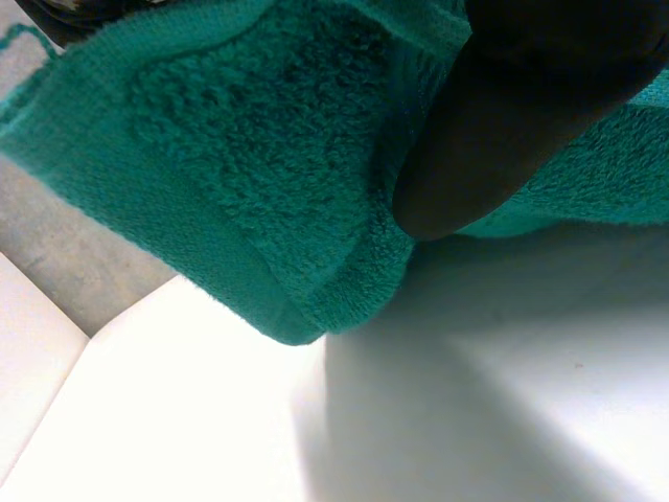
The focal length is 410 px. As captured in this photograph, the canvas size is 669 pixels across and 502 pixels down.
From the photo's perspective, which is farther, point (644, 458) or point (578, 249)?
point (578, 249)

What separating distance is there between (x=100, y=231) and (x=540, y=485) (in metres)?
0.66

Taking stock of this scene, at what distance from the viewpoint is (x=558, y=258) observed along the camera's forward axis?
0.685 feet

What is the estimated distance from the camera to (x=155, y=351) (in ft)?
1.45

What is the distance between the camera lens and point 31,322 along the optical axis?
544 millimetres

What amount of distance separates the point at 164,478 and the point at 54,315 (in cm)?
47.2

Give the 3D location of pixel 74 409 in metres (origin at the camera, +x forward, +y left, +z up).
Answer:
(0.428, 0.275, -0.163)

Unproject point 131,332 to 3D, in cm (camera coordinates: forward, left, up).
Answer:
(55.1, 27.6, -10.5)

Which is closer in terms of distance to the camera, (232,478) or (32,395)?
(232,478)

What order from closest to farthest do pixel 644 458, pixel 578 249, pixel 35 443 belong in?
pixel 644 458, pixel 578 249, pixel 35 443

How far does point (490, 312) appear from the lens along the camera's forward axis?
206 millimetres

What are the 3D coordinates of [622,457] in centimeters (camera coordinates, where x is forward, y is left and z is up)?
(12.5, -8.8, -6.3)

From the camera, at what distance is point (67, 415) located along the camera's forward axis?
1.399 feet

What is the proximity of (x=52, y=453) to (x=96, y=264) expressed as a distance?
334 millimetres

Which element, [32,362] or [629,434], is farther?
[32,362]

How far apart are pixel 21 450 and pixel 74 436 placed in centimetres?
8.2

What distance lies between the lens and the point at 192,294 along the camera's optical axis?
538 mm

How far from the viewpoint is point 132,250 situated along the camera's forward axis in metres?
0.65

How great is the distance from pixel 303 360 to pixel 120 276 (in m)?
0.50

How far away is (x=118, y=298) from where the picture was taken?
25.96 inches

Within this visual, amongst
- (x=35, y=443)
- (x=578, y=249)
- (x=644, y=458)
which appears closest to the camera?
(x=644, y=458)

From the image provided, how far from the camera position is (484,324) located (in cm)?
20.1

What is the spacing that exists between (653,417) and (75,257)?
70.6 centimetres
